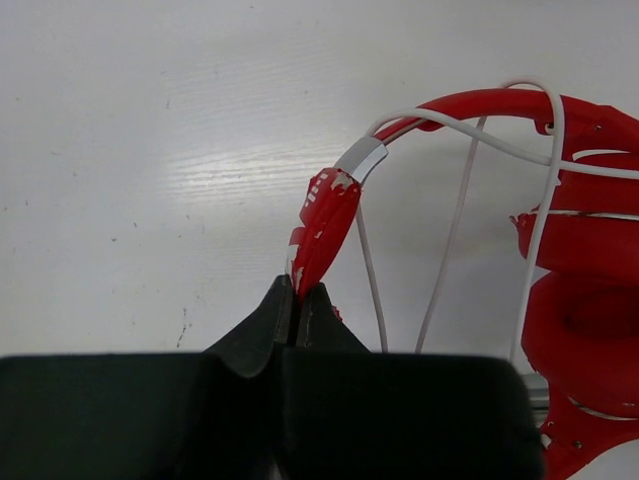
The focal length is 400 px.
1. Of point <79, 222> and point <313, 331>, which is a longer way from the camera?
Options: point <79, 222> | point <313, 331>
point <79, 222>
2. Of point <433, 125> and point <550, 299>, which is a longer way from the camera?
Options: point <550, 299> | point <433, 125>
point <550, 299>
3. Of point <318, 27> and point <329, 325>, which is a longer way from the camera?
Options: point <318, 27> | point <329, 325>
point <318, 27>
